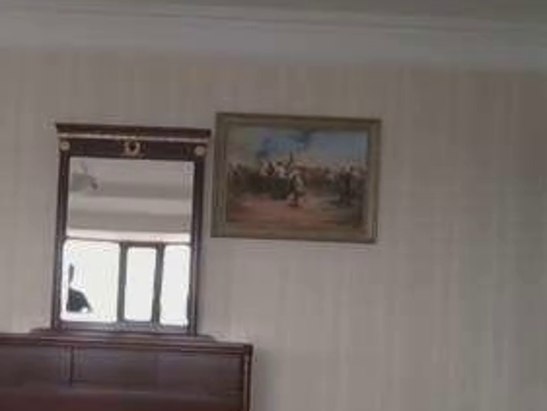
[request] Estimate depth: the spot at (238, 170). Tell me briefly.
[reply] The depth is 379 cm.
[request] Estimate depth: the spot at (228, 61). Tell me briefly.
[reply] The depth is 388 cm.
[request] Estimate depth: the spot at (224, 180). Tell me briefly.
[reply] The depth is 377 cm.
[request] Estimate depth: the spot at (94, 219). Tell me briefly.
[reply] The depth is 363 cm.
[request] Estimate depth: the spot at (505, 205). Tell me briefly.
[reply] The depth is 393 cm.
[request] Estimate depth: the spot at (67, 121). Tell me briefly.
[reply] The depth is 373 cm.
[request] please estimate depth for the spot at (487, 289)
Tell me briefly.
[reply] Roughly 385 cm.
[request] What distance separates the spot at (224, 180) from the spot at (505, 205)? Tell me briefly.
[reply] Best guess: 138 cm.
